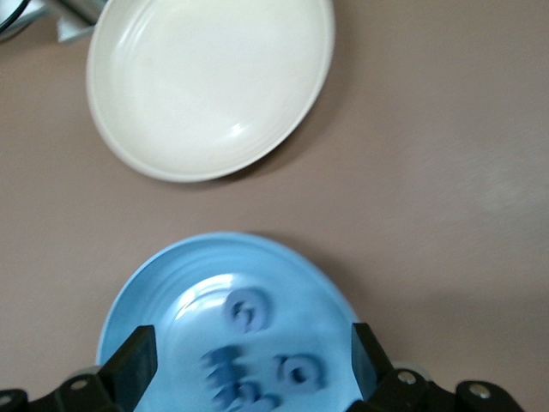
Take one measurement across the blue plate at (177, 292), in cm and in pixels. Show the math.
Physical span ≈ 17.2 cm
Opposite edges: (105, 322), (352, 322)
Span in pixels = 352 − 105 = 247 px
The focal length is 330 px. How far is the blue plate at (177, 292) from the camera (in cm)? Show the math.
Depth = focal length × physical span ÷ span in pixels = 330 × 17.2 ÷ 247 = 23.0 cm
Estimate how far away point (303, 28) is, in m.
0.249
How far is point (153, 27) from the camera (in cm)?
29.1
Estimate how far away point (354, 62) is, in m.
0.242
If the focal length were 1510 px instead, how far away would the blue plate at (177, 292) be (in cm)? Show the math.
Depth = focal length × physical span ÷ span in pixels = 1510 × 17.2 ÷ 247 = 105.1 cm
